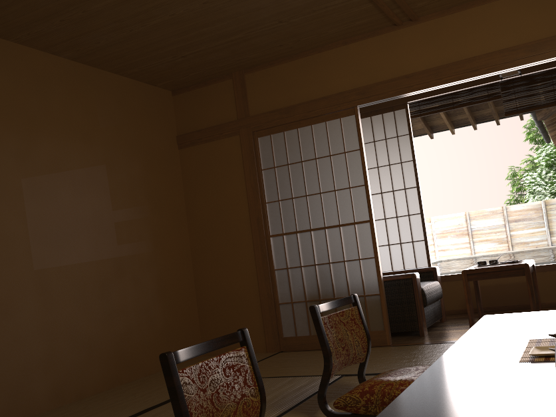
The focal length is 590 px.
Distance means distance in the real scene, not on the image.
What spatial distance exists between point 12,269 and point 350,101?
9.11 ft

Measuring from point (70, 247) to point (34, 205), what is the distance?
407mm

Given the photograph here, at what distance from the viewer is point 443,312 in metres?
5.51

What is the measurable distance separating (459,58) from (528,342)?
279 cm

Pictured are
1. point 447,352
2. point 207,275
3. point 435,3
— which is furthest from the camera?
point 207,275

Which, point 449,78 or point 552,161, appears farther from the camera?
point 552,161

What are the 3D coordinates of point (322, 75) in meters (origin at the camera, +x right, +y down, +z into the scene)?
(0.38, -1.11, 4.92)

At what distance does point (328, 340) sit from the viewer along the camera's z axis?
2.82 metres

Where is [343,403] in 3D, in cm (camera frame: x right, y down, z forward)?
(30, 89, 267)

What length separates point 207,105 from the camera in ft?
17.9

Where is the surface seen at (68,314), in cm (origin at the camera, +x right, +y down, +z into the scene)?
(-147, 74, 418)

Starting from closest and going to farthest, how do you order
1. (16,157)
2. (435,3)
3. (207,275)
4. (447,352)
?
(447,352), (16,157), (435,3), (207,275)

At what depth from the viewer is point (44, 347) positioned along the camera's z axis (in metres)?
3.97

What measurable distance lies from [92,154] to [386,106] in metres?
3.23

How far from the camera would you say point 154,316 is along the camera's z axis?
495 cm

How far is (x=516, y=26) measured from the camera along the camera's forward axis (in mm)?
4205

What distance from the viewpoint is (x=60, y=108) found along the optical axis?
4.42 metres

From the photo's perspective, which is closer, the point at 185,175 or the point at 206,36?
the point at 206,36

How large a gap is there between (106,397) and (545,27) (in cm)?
402

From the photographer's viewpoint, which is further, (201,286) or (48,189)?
(201,286)

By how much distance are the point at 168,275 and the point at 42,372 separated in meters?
1.48

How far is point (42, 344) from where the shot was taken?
396 cm

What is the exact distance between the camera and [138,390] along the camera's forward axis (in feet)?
13.8
